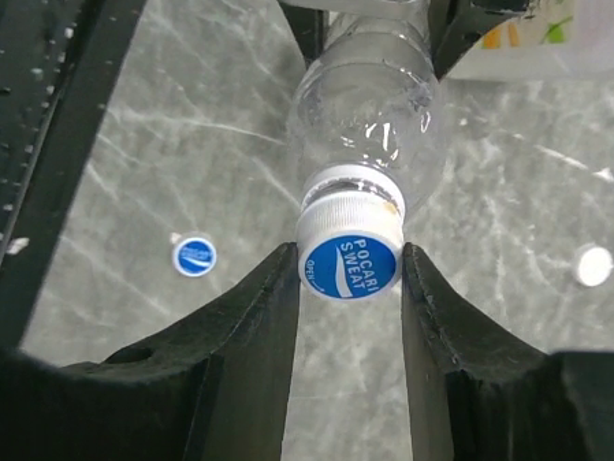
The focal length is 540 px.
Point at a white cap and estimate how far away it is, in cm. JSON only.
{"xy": [350, 229], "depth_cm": 14.0}
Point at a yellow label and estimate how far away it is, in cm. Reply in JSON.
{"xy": [547, 19], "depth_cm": 29.5}
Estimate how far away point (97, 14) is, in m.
0.354
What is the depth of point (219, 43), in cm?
37.7
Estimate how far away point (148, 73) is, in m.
0.366
